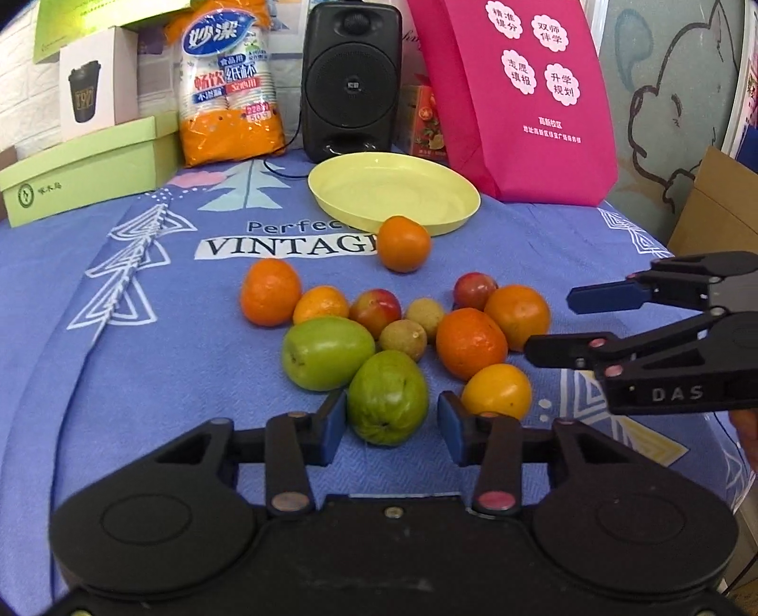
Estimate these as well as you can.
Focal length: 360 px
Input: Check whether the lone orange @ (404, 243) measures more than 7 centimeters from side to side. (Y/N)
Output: N
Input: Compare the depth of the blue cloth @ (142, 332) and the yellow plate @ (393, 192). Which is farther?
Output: Farther: the yellow plate
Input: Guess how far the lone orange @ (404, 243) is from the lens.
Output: 25.8 centimeters.
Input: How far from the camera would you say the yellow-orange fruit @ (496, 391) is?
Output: The camera is 15.7 centimeters from the yellow-orange fruit @ (496, 391).
